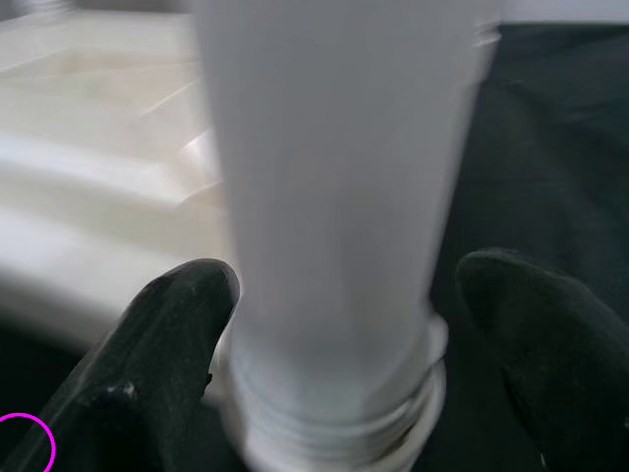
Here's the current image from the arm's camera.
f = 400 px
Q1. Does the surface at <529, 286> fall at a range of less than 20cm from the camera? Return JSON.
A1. {"value": true}

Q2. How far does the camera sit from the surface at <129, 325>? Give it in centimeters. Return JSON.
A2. {"value_cm": 6.5}

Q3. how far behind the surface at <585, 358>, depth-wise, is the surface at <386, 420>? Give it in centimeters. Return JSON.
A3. {"value_cm": 2.9}

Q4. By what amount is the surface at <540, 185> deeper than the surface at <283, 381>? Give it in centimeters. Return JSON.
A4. {"value_cm": 10.0}

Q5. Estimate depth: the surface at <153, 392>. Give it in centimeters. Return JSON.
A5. {"value_cm": 6.1}

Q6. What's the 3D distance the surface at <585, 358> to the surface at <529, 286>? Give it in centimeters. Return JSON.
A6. {"value_cm": 1.6}

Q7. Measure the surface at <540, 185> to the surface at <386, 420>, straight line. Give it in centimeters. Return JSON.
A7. {"value_cm": 15.3}

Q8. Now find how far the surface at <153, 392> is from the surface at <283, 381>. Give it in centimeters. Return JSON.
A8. {"value_cm": 3.7}

